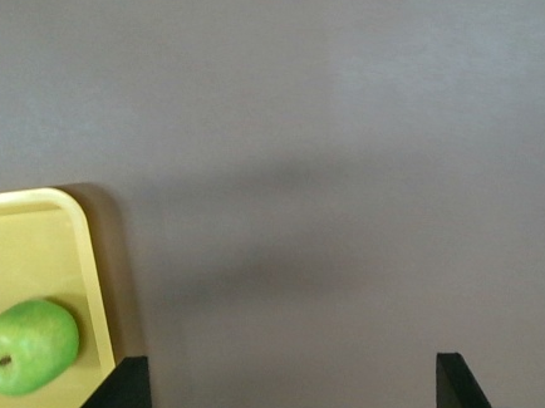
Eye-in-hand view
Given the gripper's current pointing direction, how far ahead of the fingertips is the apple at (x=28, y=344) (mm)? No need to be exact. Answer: About 243mm
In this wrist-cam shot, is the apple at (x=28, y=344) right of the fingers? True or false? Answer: False
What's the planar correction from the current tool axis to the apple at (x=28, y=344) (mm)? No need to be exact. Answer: Left 243mm, then down 105mm
